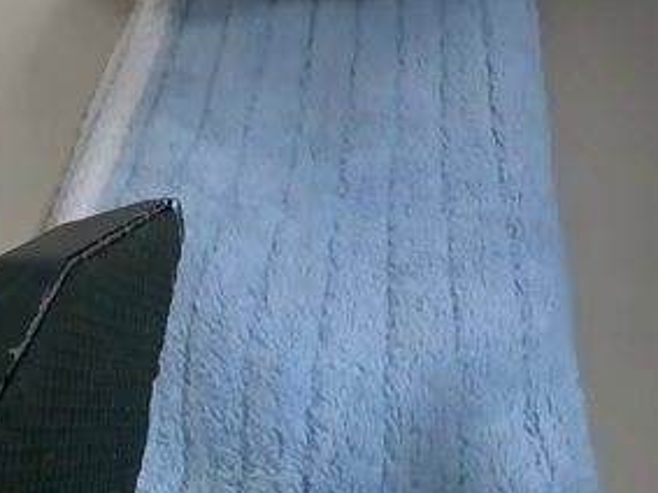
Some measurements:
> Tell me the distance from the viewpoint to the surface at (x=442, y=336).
17.0 centimetres
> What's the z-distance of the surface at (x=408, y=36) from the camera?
23.9 centimetres
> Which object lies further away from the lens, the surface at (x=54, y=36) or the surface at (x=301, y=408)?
The surface at (x=54, y=36)
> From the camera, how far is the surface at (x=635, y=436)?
16.3 centimetres
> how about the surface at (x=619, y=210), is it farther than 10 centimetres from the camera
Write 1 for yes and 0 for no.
1
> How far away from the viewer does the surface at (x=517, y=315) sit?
17.6 centimetres
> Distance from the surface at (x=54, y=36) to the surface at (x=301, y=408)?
15.1 centimetres
